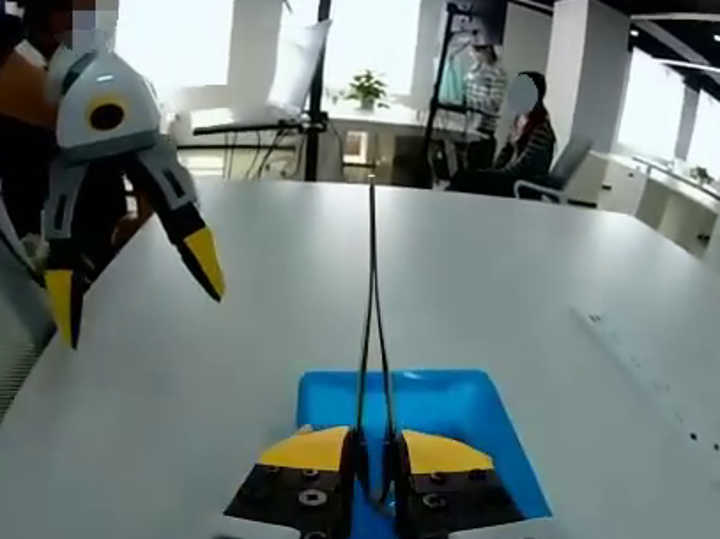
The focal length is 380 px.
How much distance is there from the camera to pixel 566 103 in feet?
10.67

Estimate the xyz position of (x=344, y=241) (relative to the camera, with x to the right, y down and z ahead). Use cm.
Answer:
(-2.3, -4.0, 52.4)

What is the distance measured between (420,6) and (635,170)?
287.5 centimetres

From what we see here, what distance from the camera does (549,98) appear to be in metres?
3.50

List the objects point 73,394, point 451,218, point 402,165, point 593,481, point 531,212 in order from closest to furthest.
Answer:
point 593,481, point 73,394, point 451,218, point 531,212, point 402,165

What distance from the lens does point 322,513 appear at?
0.211 feet

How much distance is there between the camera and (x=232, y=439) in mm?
224

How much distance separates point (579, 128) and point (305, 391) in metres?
4.18

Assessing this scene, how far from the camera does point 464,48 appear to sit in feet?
5.44

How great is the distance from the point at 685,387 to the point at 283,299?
45.5cm

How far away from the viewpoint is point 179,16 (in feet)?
10.61

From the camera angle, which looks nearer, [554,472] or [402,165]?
[554,472]

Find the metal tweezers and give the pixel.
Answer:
[375, 310]

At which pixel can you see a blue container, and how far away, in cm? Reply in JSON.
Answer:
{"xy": [437, 419], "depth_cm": 24.2}

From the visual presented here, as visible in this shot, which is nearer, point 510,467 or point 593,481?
point 510,467

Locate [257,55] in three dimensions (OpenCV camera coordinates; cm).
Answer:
(-118.2, -239.8, 360.0)

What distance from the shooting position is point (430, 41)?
3582 mm

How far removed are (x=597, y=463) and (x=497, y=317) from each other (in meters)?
0.20

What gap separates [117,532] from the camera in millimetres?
141
